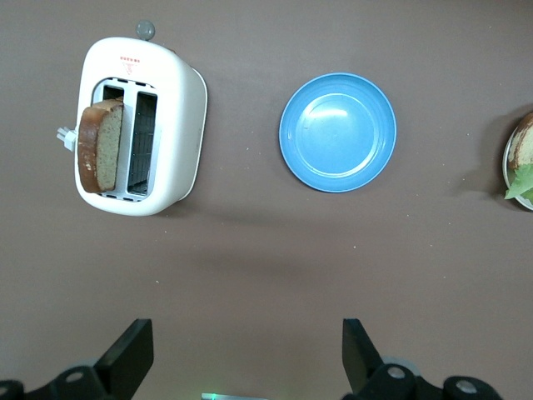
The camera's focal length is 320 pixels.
Where is the toaster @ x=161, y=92 left-right relative to the gripper fingers, and how far, in inches?
=> Approximately 4.8 inches left.
Based on the hand-eye camera, up or down to aim at the toaster?
=> Up, in the image.
5 inches forward along the gripper axis — would that still leave it short of the toaster?
=> Yep
